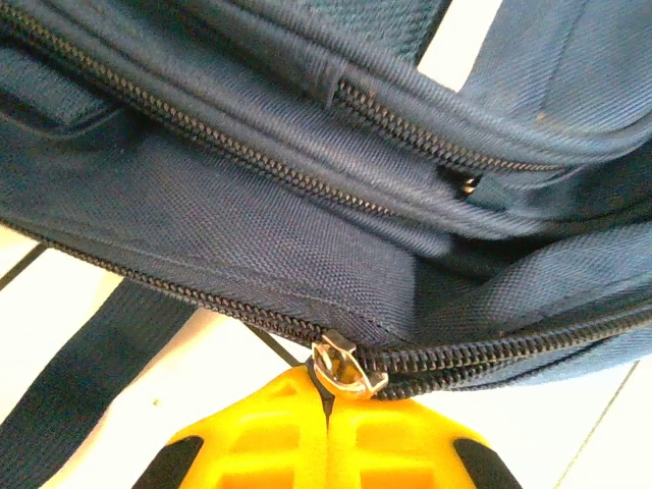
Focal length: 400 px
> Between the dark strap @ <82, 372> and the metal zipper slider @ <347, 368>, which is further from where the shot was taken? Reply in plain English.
Depth comparison of the metal zipper slider @ <347, 368> and the dark strap @ <82, 372>: the farther is the dark strap.
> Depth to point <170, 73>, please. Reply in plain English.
Point <170, 73> lies at roughly 77 millimeters from the camera.
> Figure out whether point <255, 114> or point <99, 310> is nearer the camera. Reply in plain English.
Of point <99, 310> and point <255, 114>, nearest the camera position is point <255, 114>.
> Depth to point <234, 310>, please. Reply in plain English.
Point <234, 310> lies at roughly 83 millimeters from the camera.
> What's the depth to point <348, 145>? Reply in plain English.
In camera coordinates, point <348, 145> has a depth of 82 millimeters.
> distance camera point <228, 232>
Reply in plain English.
The distance between the lens and point <228, 232> is 83 millimeters.
